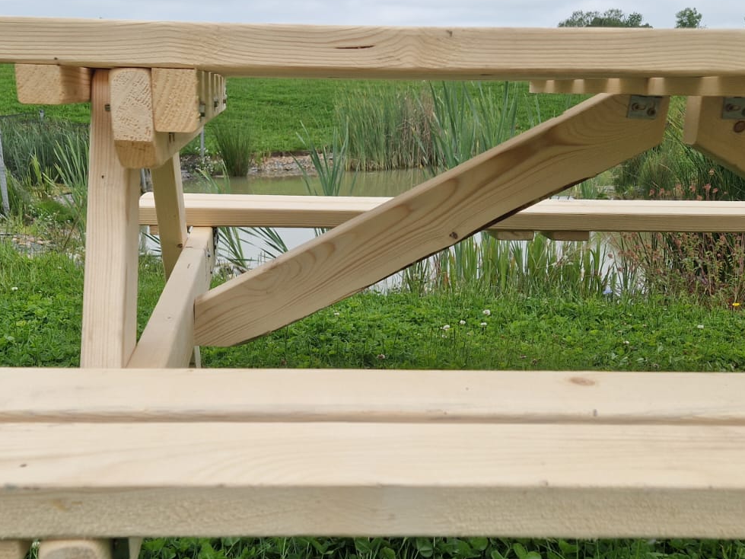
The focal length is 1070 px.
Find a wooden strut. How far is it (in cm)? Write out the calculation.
Pixel: (428, 220)
Edges: (195, 337), (666, 103)
Span in pixels = sqrt((666 - 195)**2 + (337 - 103)**2) = 526 px
True span ~ 78.8 cm
Depth = focal length * true span / span in pixels = 1070 * 78.8 / 526 = 160.3 cm
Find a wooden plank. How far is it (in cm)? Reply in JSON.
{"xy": [514, 223], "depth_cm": 181.1}
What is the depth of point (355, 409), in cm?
119.9
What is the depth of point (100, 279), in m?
1.37
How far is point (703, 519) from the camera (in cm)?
113.4
